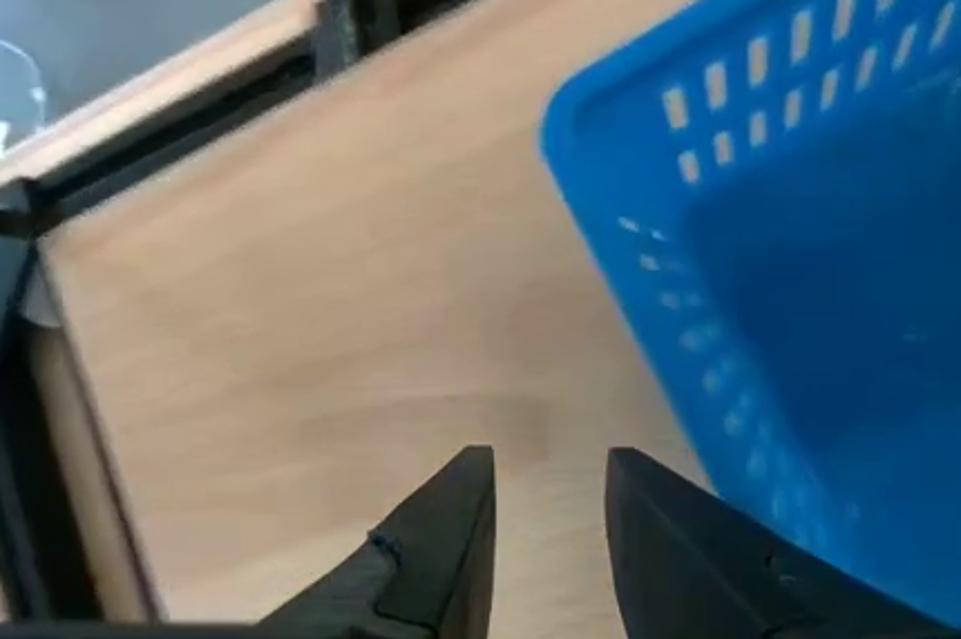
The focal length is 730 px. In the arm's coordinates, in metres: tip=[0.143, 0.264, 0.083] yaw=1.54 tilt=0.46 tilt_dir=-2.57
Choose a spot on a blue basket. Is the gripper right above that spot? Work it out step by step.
Blue basket: at (877, 161)
Spot straight below the gripper: (630, 434)
Error right in the image ~ 0.065 m
Error up in the image ~ 0.071 m
Image right, in the arm's axes = (cos(yaw), sin(yaw)) = (cos(1.54), sin(1.54)) = (0.031, 1.000)
Image up, in the arm's axes = (-sin(yaw), cos(yaw)) = (-1.000, 0.031)
Move = error right * image right + error up * image up = 0.065 * (0.031, 1.000) + 0.071 * (-1.000, 0.031) = (-0.069, 0.067) m
New position = tip + move = (0.143, 0.264) + (-0.069, 0.067) = (0.074, 0.331) m
Distance to move = sqrt((-0.069)**2 + 0.067**2) = 0.096 m
Lined up (within 0.02 m)? 0.096 >= 0.02, so no
